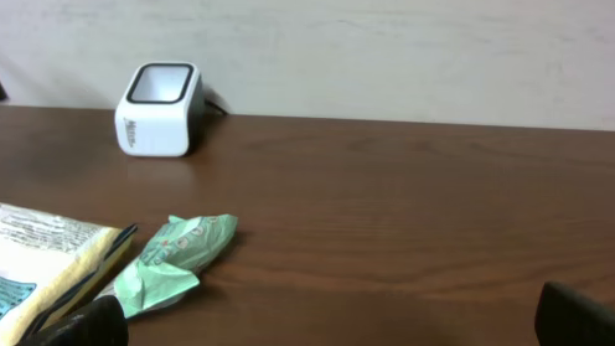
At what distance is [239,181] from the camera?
0.454 meters

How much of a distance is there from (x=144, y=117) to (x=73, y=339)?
43.0 cm

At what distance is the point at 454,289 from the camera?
0.315 meters

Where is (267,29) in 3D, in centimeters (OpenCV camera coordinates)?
(-5.3, -19.1, 54.0)

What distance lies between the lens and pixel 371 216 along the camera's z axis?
398mm

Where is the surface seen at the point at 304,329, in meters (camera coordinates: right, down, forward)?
(-0.002, 0.112, 0.285)

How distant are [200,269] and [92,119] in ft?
1.294

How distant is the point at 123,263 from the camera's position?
1.122 feet

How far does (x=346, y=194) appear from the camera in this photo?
16.95 inches

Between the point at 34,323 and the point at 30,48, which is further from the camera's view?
the point at 30,48

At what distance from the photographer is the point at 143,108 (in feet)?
1.559

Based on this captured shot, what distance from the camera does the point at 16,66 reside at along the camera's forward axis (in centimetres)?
61.5

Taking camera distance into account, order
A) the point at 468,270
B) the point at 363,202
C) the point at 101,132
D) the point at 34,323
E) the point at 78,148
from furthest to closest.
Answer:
the point at 101,132
the point at 78,148
the point at 363,202
the point at 468,270
the point at 34,323

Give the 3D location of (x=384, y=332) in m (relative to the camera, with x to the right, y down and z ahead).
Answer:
(0.055, 0.113, 0.280)

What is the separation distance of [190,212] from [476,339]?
0.917 feet

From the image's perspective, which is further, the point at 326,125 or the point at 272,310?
the point at 326,125

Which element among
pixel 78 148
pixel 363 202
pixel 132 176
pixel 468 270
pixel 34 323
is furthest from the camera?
pixel 78 148

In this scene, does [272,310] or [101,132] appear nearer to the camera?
[272,310]

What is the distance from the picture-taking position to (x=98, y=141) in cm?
53.8

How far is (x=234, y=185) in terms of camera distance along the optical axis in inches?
17.59

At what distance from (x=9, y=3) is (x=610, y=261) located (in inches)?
30.55

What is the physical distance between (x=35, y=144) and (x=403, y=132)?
1.608ft

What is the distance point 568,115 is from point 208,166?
494 millimetres
